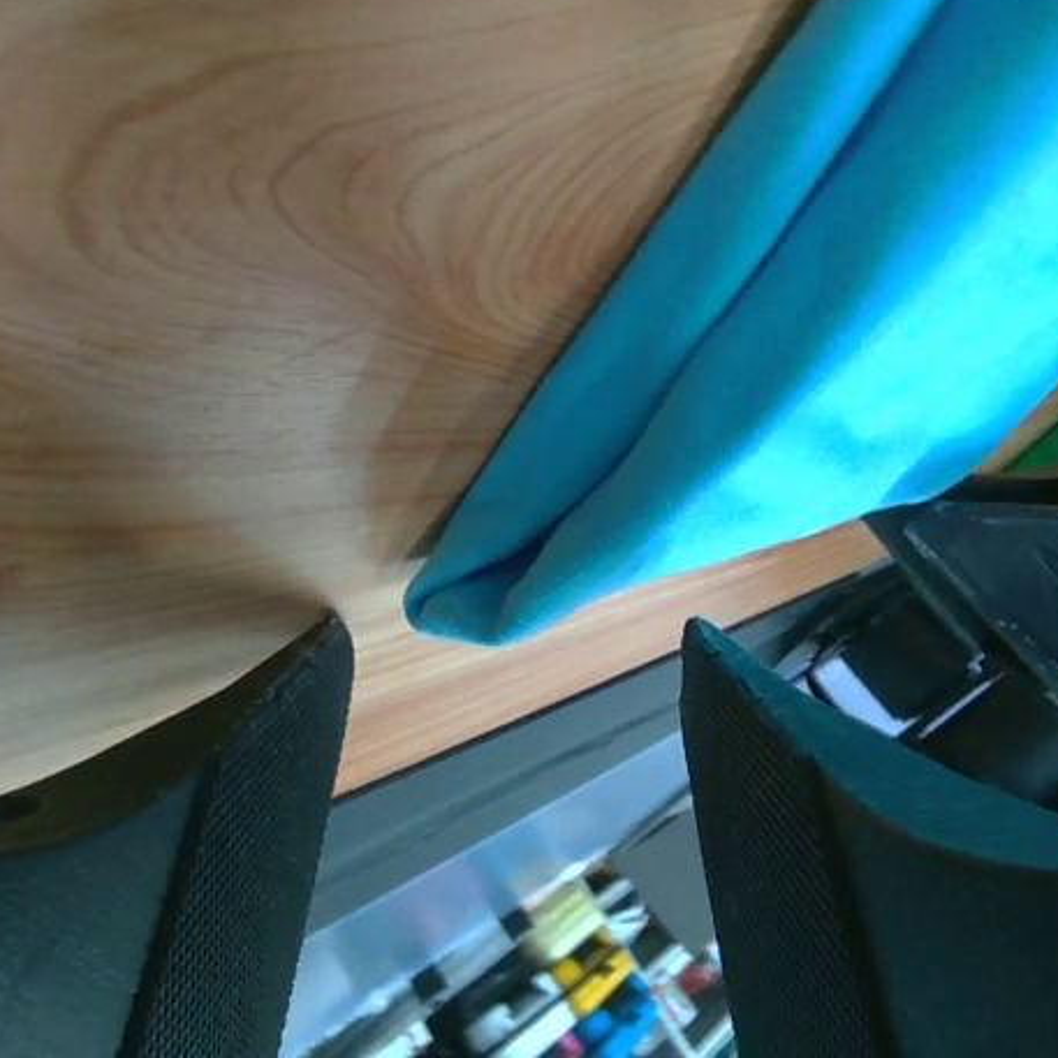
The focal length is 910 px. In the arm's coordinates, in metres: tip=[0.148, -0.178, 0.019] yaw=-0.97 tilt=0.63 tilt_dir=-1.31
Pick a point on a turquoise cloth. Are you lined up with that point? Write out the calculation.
Turquoise cloth: pixel (980, 160)
Where the gripper would land if it went straight down: (458, 562)
Error right in the picture ≈ 0.058 m
Error up in the picture ≈ 0.073 m
Picture right, in the arm's axes = (cos(yaw), sin(yaw)) = (cos(-0.97), sin(-0.97)) = (0.565, -0.825)
Picture up, in the arm's axes = (-sin(yaw), cos(yaw)) = (0.825, 0.565)
Move = error right * picture right + error up * picture up = 0.058 * (0.565, -0.825) + 0.073 * (0.825, 0.565) = (0.093, -0.007) m
Target = tip + move = (0.148, -0.178) + (0.093, -0.007) = (0.241, -0.185) m
Distance to move = sqrt(0.093^2 + (-0.007)^2) = 0.093 m
Lined up (within 0.02 m)? 0.093 >= 0.02, so no
